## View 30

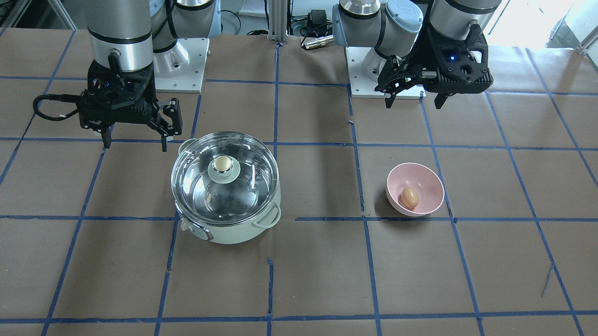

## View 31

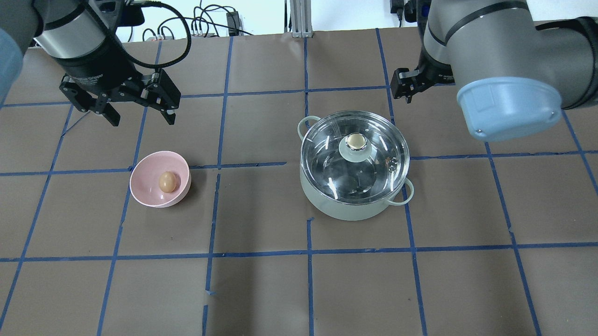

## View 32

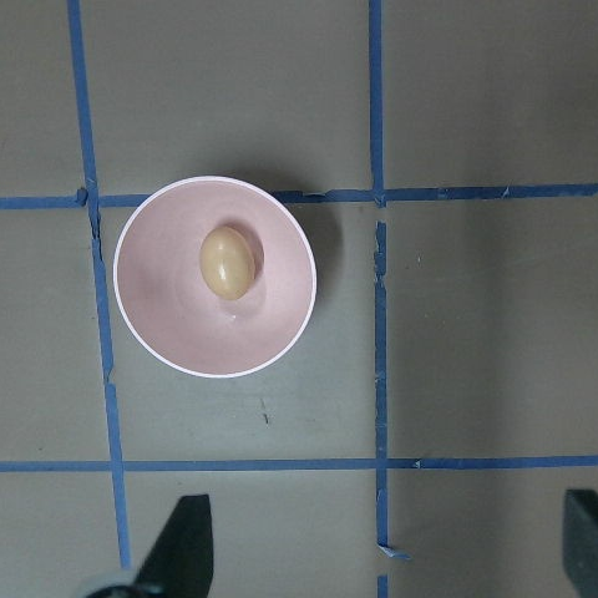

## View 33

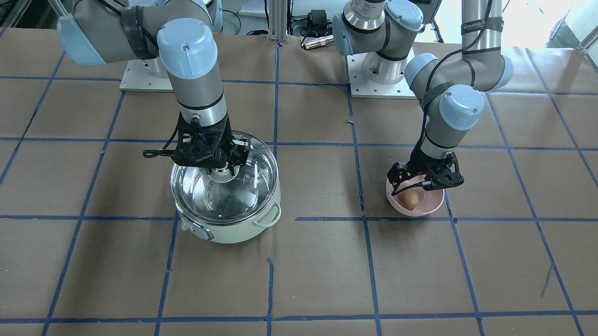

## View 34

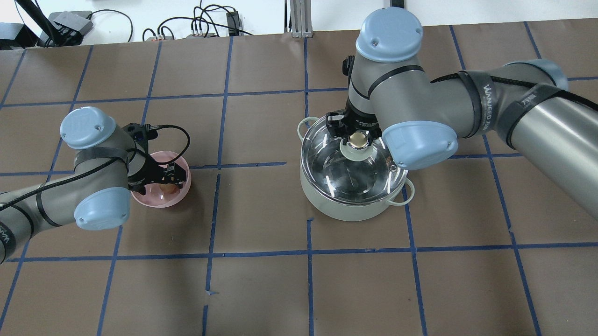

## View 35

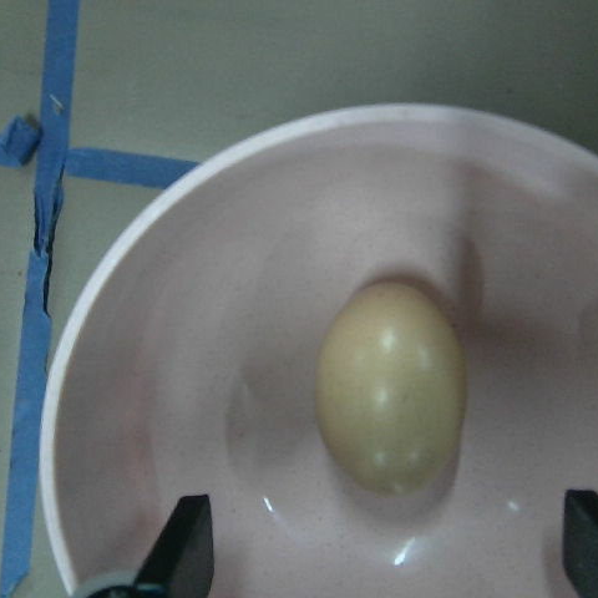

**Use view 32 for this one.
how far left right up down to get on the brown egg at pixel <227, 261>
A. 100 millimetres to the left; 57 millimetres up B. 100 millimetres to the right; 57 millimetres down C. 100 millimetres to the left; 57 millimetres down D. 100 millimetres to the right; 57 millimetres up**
A.

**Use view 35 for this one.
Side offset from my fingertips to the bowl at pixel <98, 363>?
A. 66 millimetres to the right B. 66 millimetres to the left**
B.

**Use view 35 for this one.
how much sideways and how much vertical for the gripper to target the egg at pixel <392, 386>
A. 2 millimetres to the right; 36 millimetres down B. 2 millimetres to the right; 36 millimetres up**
B.

